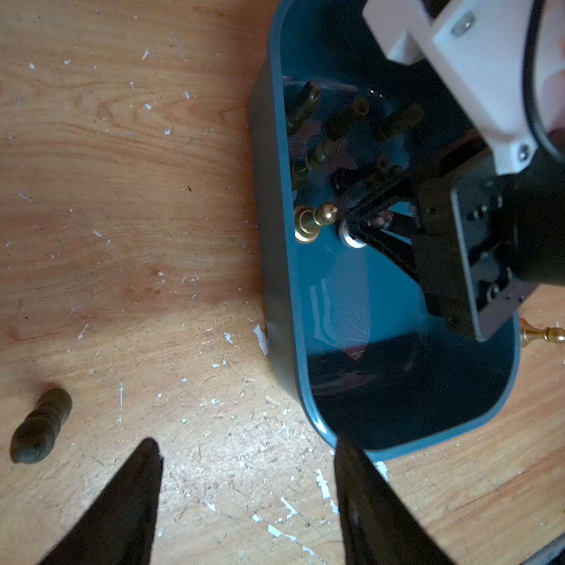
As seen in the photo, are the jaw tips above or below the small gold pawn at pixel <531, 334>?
below

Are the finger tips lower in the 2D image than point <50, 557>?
no

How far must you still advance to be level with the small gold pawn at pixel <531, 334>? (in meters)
approximately 0.170 m

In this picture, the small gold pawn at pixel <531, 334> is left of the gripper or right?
right

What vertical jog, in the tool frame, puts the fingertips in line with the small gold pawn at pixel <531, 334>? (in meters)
down: 0.087 m

